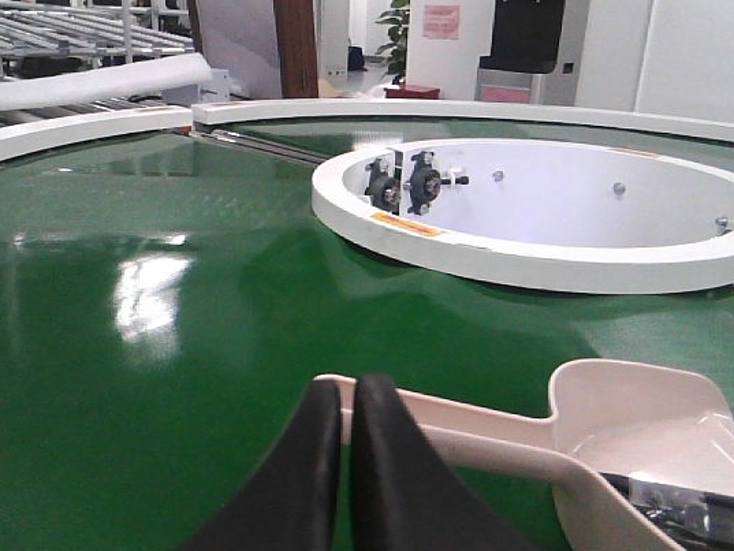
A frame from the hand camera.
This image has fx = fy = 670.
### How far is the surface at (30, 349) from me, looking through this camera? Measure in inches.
19.2 inches

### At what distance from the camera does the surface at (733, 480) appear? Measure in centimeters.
39.1 centimeters

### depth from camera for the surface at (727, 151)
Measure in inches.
55.1 inches

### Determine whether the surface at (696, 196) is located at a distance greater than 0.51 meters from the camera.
yes

